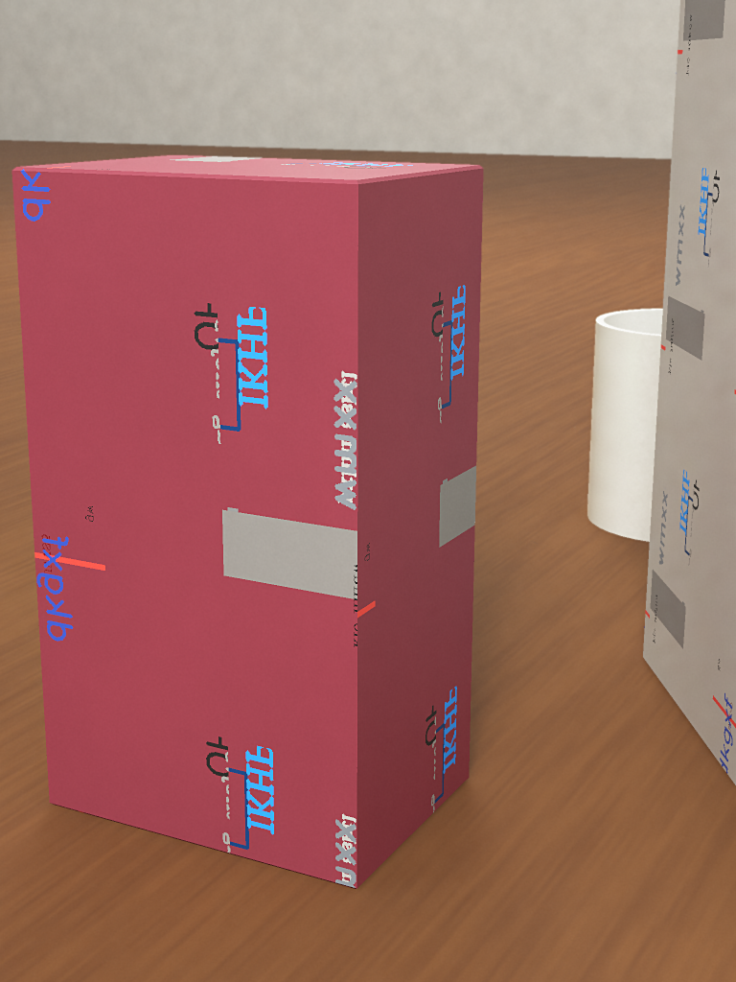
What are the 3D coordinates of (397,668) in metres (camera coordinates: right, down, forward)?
(0.007, 0.043, 0.356)

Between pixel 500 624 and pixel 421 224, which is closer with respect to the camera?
pixel 421 224

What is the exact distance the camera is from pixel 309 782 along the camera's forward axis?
35.0 centimetres

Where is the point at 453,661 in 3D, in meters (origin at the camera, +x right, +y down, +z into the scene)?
(0.022, 0.044, 0.387)

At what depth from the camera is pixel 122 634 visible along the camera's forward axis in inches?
14.42

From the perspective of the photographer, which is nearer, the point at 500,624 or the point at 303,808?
the point at 303,808

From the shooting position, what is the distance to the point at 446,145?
3.801 meters

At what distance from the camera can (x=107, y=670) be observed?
0.371m

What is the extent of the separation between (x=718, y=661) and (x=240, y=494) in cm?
15.5

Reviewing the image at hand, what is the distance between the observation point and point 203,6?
4.029 meters

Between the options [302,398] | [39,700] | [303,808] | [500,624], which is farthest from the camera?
[500,624]

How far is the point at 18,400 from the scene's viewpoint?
0.882 metres

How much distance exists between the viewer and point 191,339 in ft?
1.102

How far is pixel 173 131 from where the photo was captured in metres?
4.166

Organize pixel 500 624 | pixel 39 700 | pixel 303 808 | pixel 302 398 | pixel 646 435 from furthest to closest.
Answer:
pixel 646 435, pixel 500 624, pixel 39 700, pixel 303 808, pixel 302 398

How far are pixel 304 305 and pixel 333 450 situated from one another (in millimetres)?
32

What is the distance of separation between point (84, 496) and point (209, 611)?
0.043 metres

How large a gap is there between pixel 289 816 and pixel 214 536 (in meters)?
0.070

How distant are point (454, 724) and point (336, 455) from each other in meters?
0.101

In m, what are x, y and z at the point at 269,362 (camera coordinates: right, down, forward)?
(-0.022, -0.028, 0.328)

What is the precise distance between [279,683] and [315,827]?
0.036m

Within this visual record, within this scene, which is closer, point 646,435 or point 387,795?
point 387,795

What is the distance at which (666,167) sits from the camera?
3.210 metres
